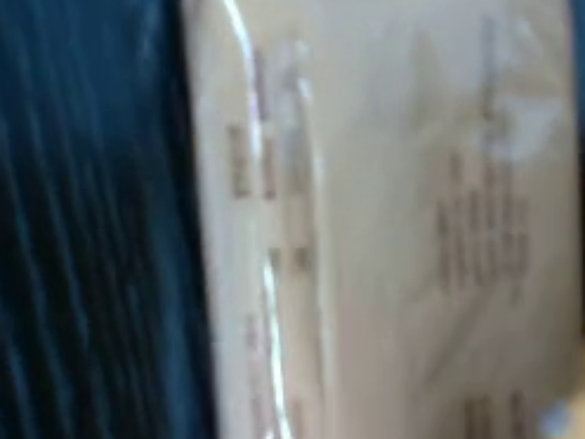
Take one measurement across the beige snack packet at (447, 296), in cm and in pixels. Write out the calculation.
Physical span: about 5.5 cm
Opposite edges: (211, 321), (582, 282)
Span in pixels = sqrt((582 - 211)^2 + (321 - 282)^2) = 373 px
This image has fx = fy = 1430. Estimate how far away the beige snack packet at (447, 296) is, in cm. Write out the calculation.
Distance from the camera = focal length * physical span / span in pixels = 1430 * 5.5 / 373 = 21.1 cm
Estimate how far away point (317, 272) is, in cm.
19.1
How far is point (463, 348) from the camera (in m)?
0.201
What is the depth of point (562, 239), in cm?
20.6
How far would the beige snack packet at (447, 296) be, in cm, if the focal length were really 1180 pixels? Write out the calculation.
Distance from the camera = focal length * physical span / span in pixels = 1180 * 5.5 / 373 = 17.4 cm
